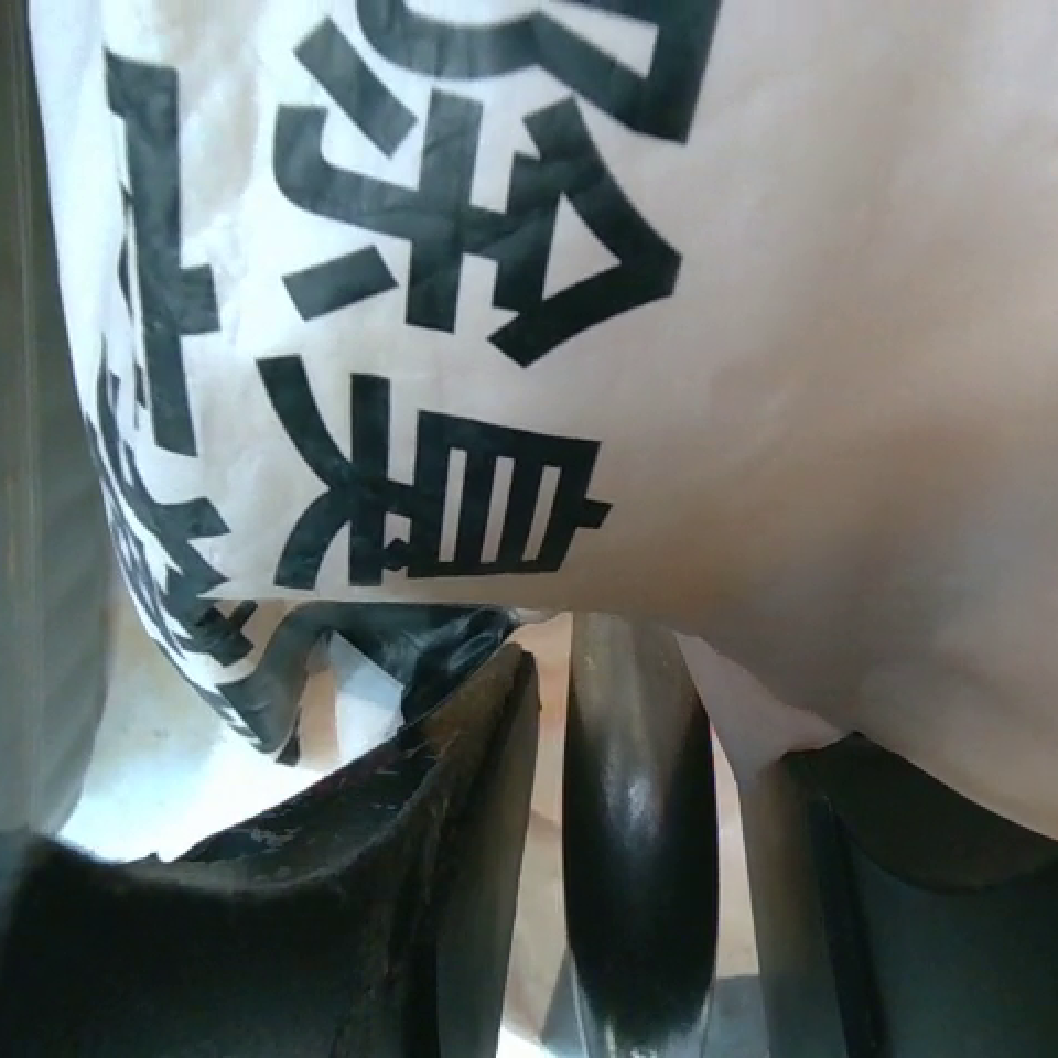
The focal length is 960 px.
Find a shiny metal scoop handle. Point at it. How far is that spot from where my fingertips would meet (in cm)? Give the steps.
Where the fingertips would meet: at (638, 667), depth ≈ 14.9 cm
Shiny metal scoop handle: at (640, 759), depth ≈ 11.3 cm
Forward = object depth - fingertip depth = 11.3 - 14.9 = -3.6 cm
Right of the fingertips ≈ 0.1 cm
Down from the fingertips ≈ 0.6 cm
Total distance = sqrt(forward^2 + right^2 + down^2) = sqrt((-3.6)^2 + 0.1^2 + 0.6^2) = 3.7 cm
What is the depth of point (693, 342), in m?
0.071
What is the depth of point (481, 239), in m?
0.065
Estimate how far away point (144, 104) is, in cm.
6.2
